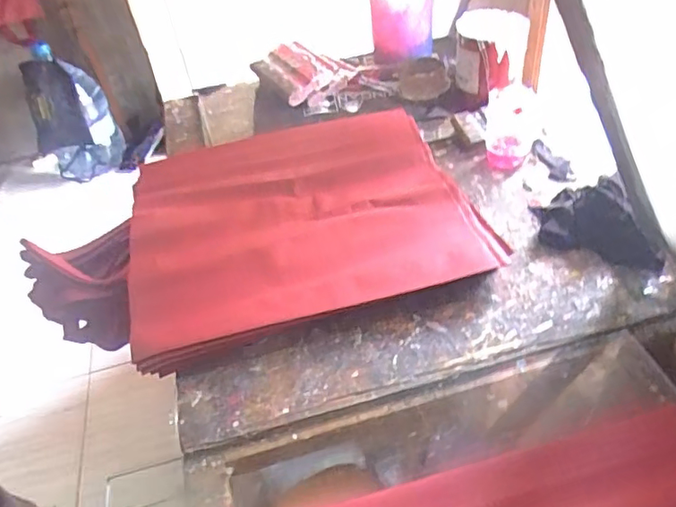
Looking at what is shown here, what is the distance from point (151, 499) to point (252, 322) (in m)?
0.718

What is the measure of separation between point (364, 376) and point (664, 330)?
0.343 meters

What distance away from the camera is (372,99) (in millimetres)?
1003

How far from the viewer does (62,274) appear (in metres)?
0.689

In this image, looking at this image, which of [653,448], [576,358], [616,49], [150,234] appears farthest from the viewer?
[150,234]

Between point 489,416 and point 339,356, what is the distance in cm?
17.2

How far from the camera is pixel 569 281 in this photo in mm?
661

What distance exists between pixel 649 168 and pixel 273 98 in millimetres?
682

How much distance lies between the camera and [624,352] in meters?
0.584

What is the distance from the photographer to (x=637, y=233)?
0.656m

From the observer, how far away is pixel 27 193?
194.1 centimetres

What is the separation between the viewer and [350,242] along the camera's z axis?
0.708 meters

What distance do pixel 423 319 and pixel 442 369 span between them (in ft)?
0.229

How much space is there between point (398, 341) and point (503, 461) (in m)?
0.170

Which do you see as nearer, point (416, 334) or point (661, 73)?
point (661, 73)

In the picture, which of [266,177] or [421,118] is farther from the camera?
[421,118]

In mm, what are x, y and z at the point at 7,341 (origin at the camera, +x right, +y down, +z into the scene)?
(-1095, 293, 1882)

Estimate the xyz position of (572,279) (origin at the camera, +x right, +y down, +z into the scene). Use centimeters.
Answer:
(28.4, 3.1, 66.4)

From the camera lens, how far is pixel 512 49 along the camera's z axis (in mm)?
864

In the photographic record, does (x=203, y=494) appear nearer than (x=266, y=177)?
Yes

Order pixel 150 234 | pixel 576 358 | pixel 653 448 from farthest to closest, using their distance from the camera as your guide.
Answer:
pixel 150 234
pixel 576 358
pixel 653 448

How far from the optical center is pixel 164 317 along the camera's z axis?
628mm

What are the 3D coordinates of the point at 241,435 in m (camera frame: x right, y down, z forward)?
(-0.097, 0.184, 0.566)
